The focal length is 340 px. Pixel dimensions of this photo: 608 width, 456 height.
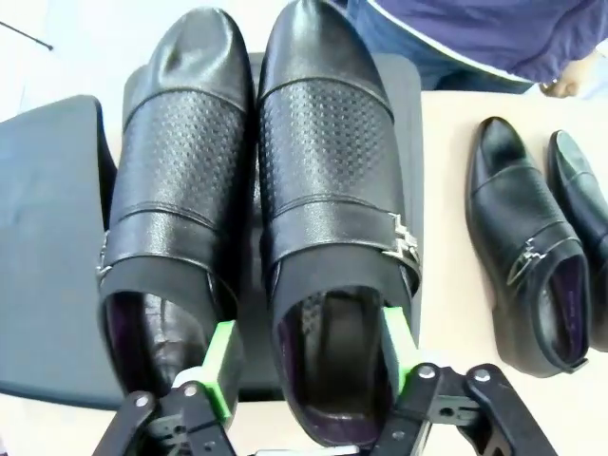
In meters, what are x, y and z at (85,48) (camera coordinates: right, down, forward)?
(-1.099, -0.917, 1.269)

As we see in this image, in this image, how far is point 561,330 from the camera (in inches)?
9.78

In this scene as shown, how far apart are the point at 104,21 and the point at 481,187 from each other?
1872 millimetres

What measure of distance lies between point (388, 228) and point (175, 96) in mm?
131

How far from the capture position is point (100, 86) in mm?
1241

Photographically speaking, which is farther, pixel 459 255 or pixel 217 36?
pixel 459 255

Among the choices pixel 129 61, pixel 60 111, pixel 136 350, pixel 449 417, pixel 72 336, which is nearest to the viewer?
pixel 449 417

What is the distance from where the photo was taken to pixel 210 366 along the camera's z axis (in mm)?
113

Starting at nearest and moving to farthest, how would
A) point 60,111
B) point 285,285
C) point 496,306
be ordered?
point 285,285 < point 60,111 < point 496,306

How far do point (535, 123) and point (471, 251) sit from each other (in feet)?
0.644

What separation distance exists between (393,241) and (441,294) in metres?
0.203

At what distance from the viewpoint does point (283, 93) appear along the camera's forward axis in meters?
0.173

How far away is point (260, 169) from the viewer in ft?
0.587

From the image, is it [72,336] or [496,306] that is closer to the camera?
[72,336]

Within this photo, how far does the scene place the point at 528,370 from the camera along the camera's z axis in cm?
26.8

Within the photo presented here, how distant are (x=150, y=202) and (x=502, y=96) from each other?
40.1 cm

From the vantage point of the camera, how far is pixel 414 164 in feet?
0.752

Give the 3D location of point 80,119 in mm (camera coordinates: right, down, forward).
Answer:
(-166, -84, 202)

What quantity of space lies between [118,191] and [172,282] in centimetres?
6.6

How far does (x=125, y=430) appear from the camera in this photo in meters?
0.084

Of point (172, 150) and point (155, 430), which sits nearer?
point (155, 430)

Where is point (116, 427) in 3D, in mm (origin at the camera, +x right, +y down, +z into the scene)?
(-61, 61, 85)

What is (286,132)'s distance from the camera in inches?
6.62
